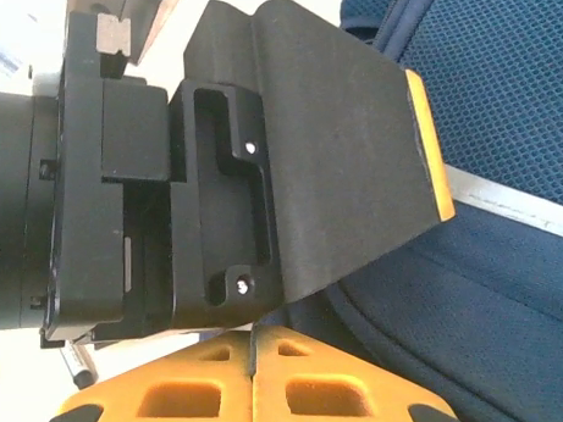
Of the two, the spot at pixel 92,372 and the spot at pixel 327,199, which is closest to the camera?
The spot at pixel 327,199
Check: the spot at pixel 114,126 nearer than 10 centimetres to camera? Reply YES or NO.
YES
Give the depth of the spot at pixel 120,122 relative to the camera. Answer in cm. No need to be exact. Write numbers in words.
Eight centimetres
Range to the spot at pixel 43,233 in cm? No need to be exact. Write numbers in words.
Nine centimetres
